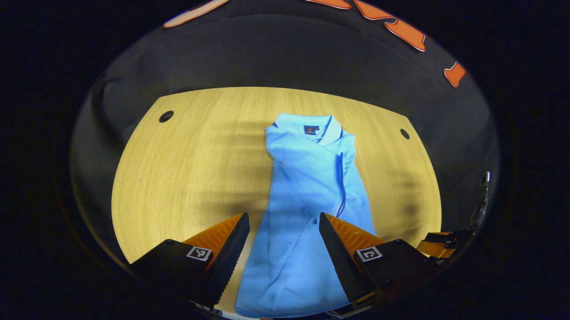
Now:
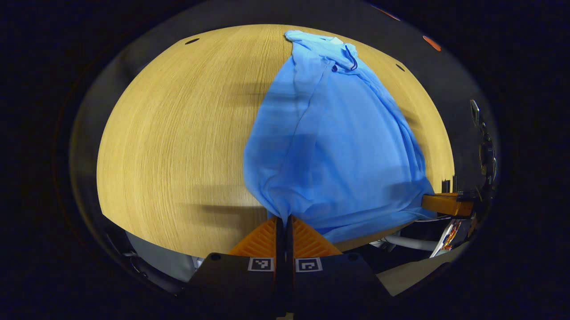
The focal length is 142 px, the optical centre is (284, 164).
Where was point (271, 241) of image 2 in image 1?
on the gripper
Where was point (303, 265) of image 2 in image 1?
on the gripper
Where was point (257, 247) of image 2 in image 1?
on the gripper
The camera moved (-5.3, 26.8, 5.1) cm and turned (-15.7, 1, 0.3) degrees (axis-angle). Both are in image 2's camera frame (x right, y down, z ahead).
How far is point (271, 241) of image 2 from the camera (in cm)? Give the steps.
In image 1: it moves with the camera, so can't triangulate
Depth ≈ 9.8 cm
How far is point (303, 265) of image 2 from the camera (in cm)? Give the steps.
In image 1: it moves with the camera, so can't triangulate
Depth ≈ 6.2 cm
